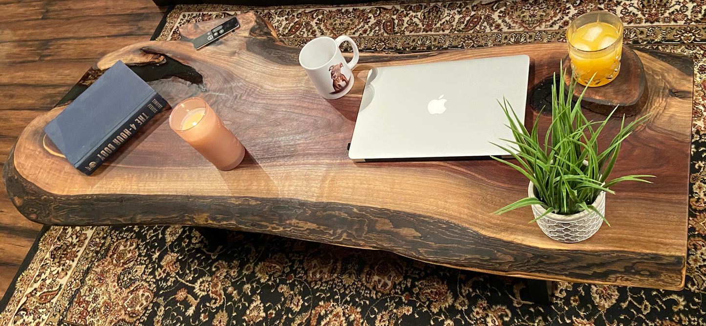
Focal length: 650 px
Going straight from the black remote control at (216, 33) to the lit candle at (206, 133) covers 1.4 feet.
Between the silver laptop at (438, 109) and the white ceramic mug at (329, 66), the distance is 0.7 feet.
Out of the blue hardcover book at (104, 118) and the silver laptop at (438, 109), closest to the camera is the silver laptop.
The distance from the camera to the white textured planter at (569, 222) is 3.1 feet.
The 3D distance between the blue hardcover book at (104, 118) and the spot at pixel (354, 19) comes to 3.2 feet.
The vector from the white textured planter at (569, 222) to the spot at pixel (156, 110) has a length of 3.0 feet.
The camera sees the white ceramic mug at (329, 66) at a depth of 4.0 feet.
